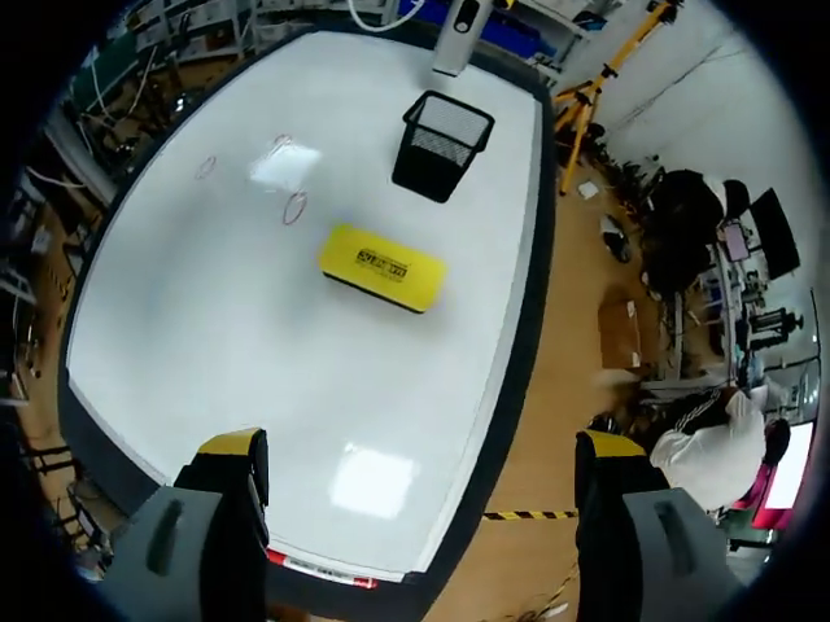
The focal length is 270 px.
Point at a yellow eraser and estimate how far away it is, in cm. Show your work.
Pixel: (384, 268)
Edges: (325, 244), (438, 290)
Size in the image = √((438 - 325)² + (290 - 244)²) = 122 px
True size ≈ 11.3 cm
Distance = focal length × true size / size in the image = 270 × 11.3 / 122 = 25.0 cm
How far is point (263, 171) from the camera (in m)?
0.254
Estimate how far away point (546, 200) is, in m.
0.348
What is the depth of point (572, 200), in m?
1.506
